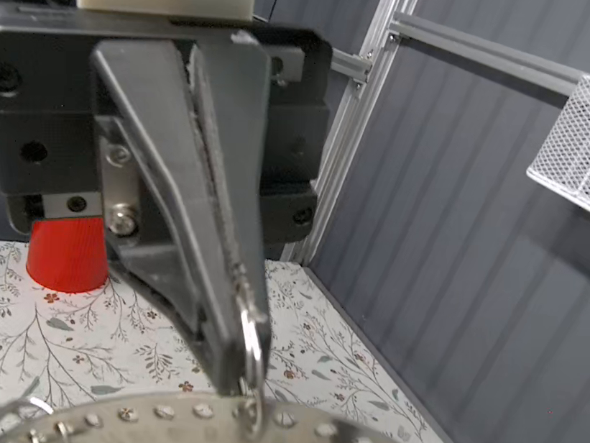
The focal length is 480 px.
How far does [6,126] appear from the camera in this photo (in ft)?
0.448

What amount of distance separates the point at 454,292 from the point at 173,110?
679 millimetres

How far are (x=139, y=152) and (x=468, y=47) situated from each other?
0.723 m

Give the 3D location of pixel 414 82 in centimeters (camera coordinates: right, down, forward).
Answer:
(20.3, -22.5, 83.3)

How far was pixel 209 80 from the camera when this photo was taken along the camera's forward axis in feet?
0.401

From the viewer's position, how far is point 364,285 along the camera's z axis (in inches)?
34.81

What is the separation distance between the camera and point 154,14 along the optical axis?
0.149 m

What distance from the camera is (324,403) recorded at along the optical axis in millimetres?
636

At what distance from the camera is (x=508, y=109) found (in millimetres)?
682

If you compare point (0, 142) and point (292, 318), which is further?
point (292, 318)

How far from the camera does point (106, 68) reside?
0.380 ft

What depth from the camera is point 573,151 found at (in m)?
0.489

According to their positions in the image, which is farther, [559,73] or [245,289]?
[559,73]

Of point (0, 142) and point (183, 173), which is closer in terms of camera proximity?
point (183, 173)

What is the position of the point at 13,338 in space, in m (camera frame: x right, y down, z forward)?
(-0.315, 0.122, 0.537)

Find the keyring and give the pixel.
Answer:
[148, 417]

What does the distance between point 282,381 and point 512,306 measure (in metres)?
0.321

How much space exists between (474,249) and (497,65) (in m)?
0.248
